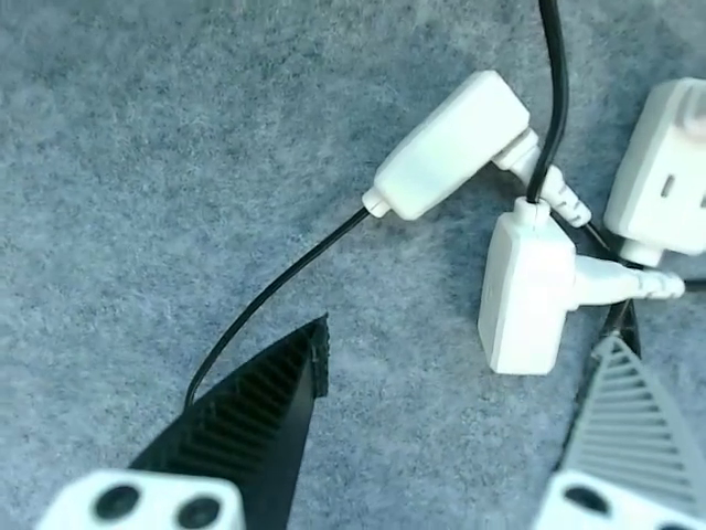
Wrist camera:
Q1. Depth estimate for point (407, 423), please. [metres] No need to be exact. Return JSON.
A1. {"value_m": 0.21}

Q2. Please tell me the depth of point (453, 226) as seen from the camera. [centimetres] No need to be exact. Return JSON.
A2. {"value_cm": 19}

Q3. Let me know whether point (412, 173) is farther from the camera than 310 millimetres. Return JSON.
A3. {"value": false}

